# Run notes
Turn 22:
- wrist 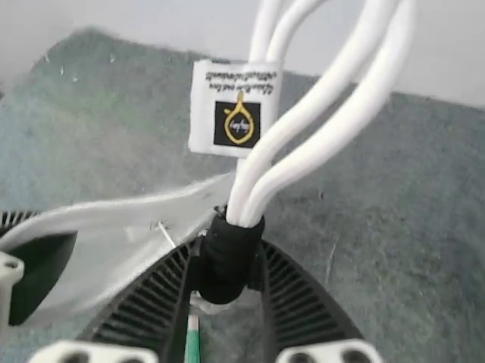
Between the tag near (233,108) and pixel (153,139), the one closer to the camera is the tag near (233,108).
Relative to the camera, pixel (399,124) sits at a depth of 16.2 inches.
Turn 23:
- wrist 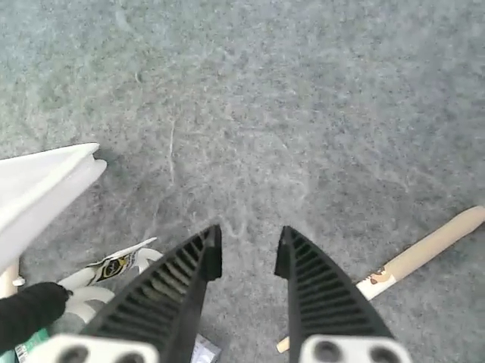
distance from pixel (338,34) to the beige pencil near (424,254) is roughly 6.3 inches
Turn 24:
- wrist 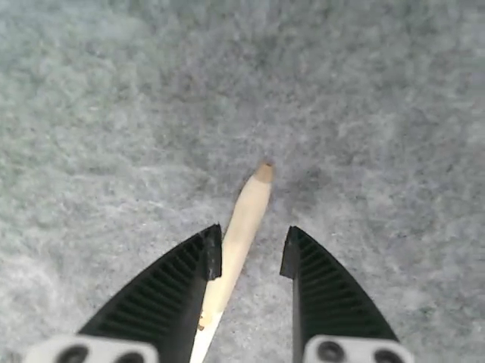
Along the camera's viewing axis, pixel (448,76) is 4.3 inches out.
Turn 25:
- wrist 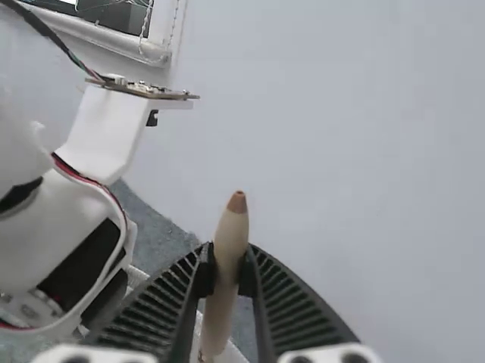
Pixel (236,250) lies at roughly 4.7 inches from the camera.
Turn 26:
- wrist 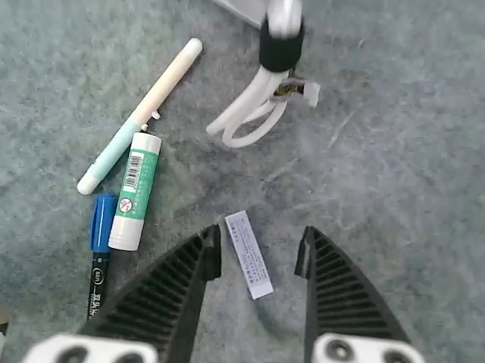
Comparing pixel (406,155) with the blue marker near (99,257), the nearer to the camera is the blue marker near (99,257).
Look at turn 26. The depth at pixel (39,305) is 9.6 inches.
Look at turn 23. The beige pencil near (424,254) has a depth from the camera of 7.7 inches.
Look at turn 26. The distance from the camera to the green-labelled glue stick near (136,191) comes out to 9.6 inches.
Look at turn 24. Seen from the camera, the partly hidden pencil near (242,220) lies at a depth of 5.2 inches.
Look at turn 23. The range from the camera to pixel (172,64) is 11.0 inches.
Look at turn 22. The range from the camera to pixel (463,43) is 14.1 inches.
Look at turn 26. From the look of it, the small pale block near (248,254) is 9.9 inches from the camera.
